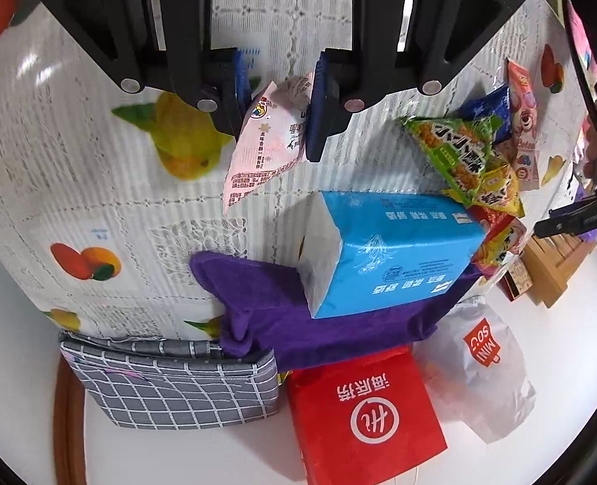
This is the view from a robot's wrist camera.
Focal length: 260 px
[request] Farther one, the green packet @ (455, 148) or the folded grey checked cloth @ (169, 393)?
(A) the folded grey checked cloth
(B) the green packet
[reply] (A)
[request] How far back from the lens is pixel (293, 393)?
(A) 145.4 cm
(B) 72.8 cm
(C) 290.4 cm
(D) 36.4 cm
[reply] (D)
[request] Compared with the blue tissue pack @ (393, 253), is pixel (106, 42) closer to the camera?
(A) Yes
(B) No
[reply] (A)
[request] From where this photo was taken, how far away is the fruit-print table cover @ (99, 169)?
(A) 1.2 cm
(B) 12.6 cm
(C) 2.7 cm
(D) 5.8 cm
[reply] (B)
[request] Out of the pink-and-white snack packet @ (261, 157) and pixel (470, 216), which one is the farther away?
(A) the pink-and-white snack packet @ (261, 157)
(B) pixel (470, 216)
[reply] (B)
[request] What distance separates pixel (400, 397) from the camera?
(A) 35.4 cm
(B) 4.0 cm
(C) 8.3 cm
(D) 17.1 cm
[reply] (A)
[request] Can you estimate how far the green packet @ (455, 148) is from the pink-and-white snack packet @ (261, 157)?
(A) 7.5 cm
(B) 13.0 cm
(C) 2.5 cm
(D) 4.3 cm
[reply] (B)
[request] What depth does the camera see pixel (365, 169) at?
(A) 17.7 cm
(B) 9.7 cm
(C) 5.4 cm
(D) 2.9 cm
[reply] (A)
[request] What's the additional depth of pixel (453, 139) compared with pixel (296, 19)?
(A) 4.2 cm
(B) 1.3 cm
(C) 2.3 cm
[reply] (A)
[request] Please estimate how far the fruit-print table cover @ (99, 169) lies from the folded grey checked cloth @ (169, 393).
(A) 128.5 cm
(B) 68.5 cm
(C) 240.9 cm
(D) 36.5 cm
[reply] (D)
